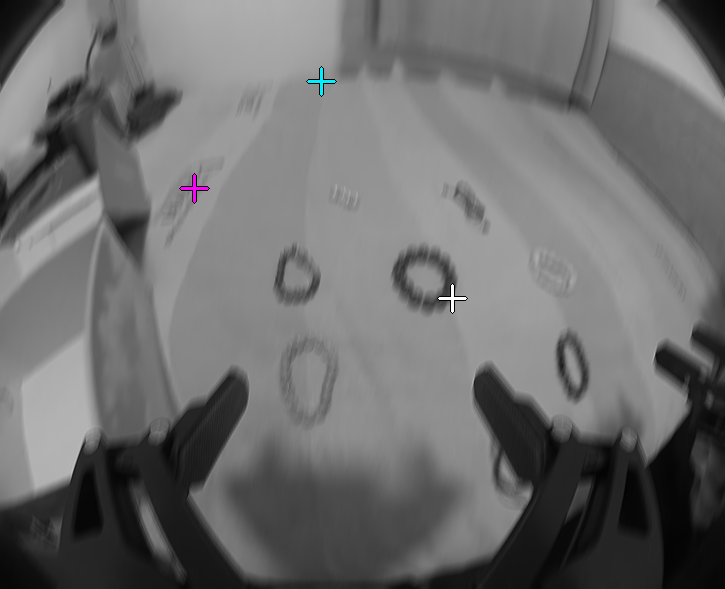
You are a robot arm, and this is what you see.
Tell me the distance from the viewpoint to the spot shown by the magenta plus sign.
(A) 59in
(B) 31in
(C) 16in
(C) 16in

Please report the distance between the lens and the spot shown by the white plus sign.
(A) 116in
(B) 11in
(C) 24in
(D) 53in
(B) 11in

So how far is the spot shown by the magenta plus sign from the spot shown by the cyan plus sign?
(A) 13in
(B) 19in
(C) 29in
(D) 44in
(C) 29in

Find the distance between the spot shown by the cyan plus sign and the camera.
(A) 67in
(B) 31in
(B) 31in

